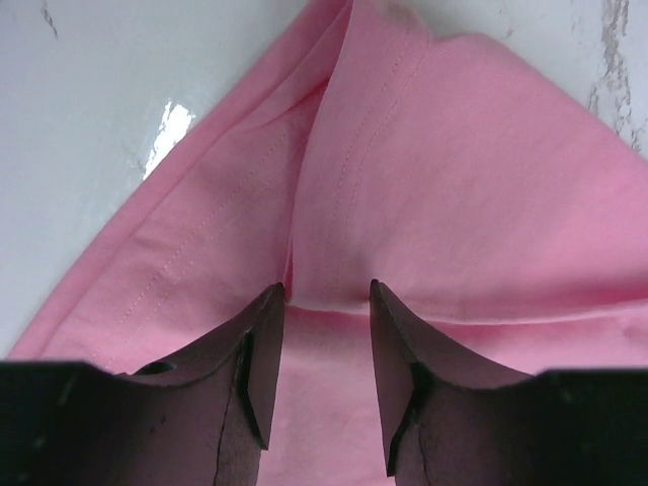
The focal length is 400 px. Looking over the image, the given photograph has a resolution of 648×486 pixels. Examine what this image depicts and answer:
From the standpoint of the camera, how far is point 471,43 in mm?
134

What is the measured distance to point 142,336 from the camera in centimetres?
14.9

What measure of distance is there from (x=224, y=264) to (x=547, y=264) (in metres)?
0.135

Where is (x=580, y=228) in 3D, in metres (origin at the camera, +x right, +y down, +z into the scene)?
(0.107, -0.007, 0.167)

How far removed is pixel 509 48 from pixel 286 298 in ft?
0.406

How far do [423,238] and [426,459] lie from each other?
100mm

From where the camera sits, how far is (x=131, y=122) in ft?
0.412

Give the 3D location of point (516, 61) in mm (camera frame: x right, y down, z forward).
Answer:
(67, -66, 141)

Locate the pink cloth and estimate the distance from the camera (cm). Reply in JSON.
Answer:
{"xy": [425, 193], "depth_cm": 15.1}

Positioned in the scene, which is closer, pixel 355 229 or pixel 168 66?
pixel 168 66

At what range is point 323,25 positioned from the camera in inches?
5.01

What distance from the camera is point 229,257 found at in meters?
0.146

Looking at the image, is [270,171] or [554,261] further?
[554,261]

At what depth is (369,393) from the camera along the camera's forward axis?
0.179 meters

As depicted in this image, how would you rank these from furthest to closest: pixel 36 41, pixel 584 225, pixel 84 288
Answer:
pixel 584 225 > pixel 84 288 > pixel 36 41

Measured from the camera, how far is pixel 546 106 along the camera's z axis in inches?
5.81

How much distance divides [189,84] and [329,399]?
13.8 cm

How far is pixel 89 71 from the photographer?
119 mm
